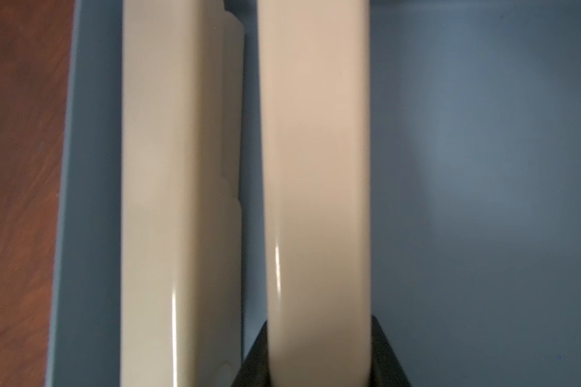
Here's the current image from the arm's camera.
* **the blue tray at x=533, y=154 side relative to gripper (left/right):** right
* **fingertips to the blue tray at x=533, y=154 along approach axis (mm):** 24
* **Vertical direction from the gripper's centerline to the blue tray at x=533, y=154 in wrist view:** up
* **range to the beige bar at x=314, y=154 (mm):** 65
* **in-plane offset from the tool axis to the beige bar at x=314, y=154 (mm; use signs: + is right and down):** -4, -65
